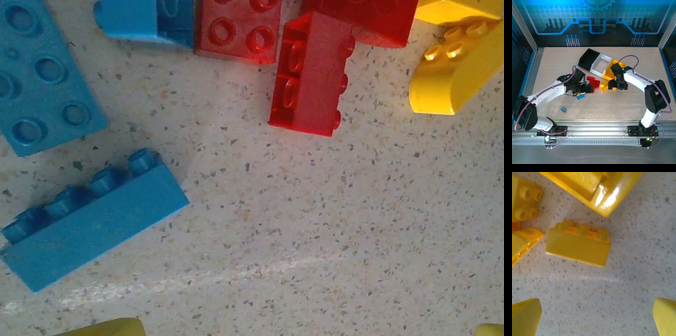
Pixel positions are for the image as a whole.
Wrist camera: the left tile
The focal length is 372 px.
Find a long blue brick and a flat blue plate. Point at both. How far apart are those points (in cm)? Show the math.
Long blue brick: pixel (94, 220), depth ≈ 13.3 cm
Flat blue plate: pixel (41, 82), depth ≈ 12.6 cm
Gap across the image ≈ 5.0 cm
Depth gap = 13.3 − 12.6 = 0.7 cm
Straight-line distance = √(gap across the image² + depth gap²) = √(5.0² + 0.7²) = 5.0 cm
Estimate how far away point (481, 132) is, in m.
0.239
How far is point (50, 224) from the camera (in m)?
0.128
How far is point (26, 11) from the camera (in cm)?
12.0
